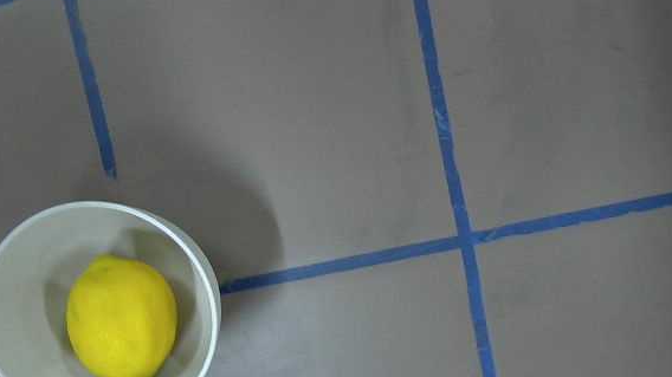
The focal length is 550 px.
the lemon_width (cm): 8
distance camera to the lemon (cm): 36
